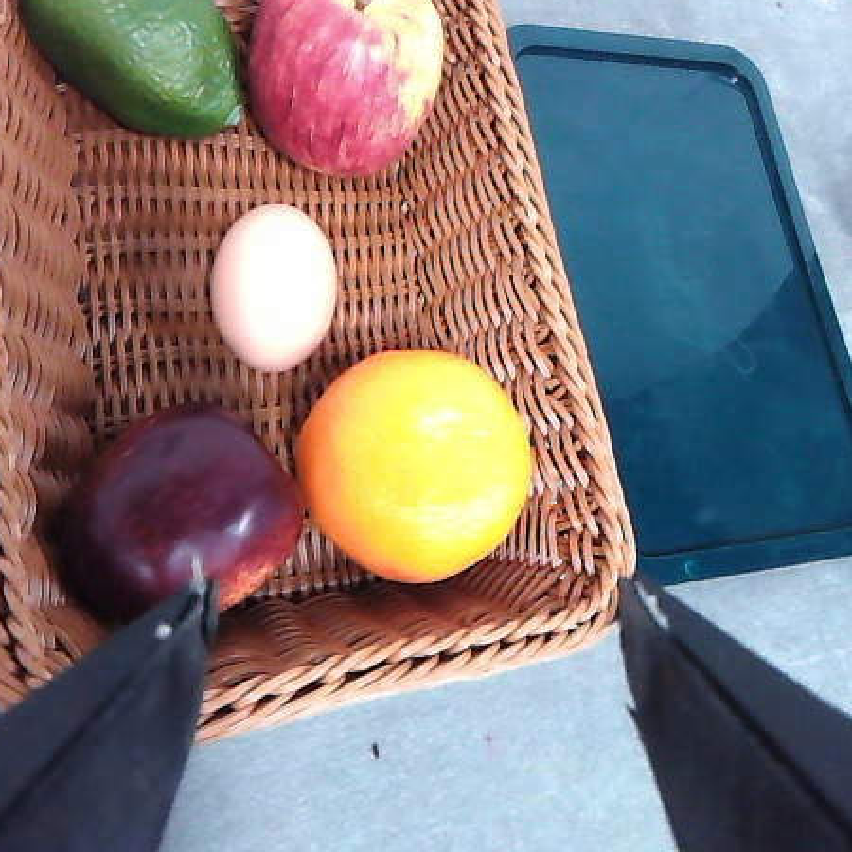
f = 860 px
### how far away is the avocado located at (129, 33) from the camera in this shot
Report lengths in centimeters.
28.7 centimeters

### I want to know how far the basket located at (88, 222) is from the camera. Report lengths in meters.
0.312 meters

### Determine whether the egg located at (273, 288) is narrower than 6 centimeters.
yes

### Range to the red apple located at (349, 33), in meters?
0.291 meters

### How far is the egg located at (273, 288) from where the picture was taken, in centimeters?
28.8 centimeters

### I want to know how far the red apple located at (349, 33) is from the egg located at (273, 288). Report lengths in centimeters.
9.0 centimeters

